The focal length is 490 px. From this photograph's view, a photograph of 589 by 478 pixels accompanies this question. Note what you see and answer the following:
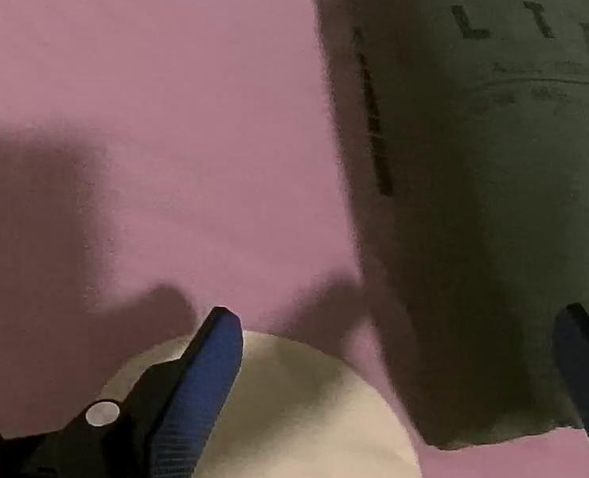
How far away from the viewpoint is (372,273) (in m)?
0.178

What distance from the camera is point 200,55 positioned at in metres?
0.192

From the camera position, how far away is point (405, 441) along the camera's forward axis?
15.2 centimetres

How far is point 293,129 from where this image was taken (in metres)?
0.193

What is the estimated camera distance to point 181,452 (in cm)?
8.4

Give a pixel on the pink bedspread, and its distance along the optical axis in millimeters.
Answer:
[37,99], 157 millimeters

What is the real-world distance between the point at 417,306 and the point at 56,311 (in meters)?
0.122

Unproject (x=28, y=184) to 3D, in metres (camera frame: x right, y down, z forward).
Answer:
(-0.089, -0.015, 0.145)

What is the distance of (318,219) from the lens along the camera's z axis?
0.590 feet

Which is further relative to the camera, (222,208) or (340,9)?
(340,9)

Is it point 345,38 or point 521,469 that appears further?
point 345,38

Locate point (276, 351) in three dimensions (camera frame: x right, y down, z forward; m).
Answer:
(-0.006, 0.036, 0.154)

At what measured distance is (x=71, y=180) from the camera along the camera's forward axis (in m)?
0.151

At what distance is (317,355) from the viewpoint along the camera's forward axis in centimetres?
15.8

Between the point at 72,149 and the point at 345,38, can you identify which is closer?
the point at 72,149

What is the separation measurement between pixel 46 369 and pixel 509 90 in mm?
173

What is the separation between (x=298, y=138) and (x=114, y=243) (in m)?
0.084

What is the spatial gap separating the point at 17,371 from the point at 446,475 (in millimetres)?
140

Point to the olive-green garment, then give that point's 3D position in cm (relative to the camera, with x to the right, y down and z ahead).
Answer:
(522, 99), at (7.7, -4.7, 15.0)
